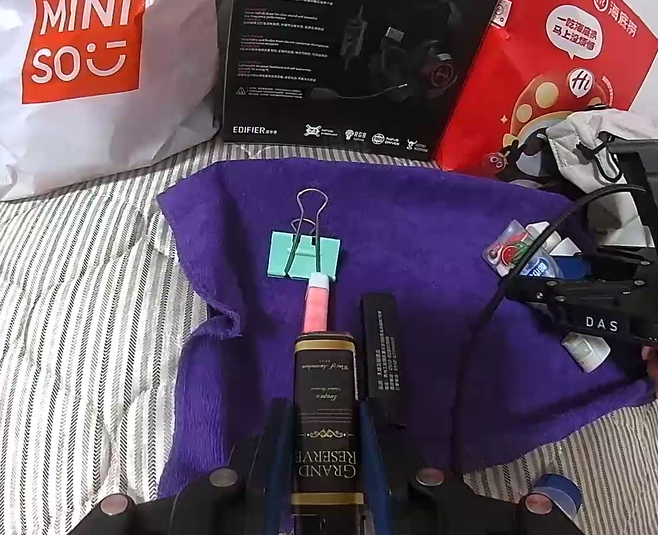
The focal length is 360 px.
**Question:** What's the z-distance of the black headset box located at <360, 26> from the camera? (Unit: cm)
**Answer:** 24.3 cm

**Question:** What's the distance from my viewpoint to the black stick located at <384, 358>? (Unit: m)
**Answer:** 0.183 m

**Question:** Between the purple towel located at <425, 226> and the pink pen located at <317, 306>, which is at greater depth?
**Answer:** The purple towel

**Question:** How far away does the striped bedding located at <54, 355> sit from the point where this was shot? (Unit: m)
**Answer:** 0.161 m

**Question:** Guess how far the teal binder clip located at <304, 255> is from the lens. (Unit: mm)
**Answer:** 217 mm

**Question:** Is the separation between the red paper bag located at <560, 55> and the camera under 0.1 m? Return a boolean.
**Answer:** False

